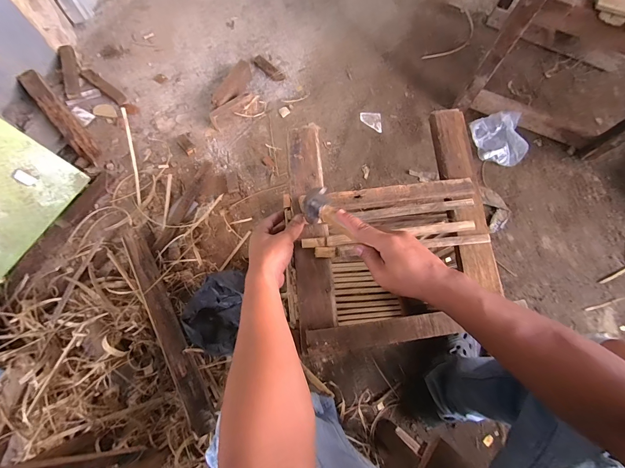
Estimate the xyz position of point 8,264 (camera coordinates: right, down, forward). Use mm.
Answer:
(-718, 72, 698)

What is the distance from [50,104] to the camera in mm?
884

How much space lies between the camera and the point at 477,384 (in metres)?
0.540

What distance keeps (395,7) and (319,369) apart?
132.7 cm

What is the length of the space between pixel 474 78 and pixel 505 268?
0.581 meters

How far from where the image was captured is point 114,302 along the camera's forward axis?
0.735 m

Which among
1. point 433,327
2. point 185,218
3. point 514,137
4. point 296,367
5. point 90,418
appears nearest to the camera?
point 296,367

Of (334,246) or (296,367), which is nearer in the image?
(296,367)

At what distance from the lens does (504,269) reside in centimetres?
85.9

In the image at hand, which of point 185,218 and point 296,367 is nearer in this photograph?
point 296,367

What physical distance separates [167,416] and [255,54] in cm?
113.2

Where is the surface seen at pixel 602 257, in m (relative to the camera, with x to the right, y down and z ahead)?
(0.891, 0.071, 0.908)

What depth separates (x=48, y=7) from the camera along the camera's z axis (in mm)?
908

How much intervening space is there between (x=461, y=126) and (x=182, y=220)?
2.364 ft

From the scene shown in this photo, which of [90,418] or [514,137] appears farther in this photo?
[514,137]

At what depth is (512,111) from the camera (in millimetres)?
989

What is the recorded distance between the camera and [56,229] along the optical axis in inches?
31.70

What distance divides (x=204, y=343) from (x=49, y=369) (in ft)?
1.127

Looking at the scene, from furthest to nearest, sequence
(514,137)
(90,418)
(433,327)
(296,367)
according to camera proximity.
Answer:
(514,137) > (90,418) > (433,327) > (296,367)

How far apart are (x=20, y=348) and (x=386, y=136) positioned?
113.5 centimetres

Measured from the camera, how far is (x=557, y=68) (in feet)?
3.544

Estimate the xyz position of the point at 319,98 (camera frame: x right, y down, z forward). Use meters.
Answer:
(0.025, -0.464, 1.013)

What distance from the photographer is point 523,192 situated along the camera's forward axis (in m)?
0.940
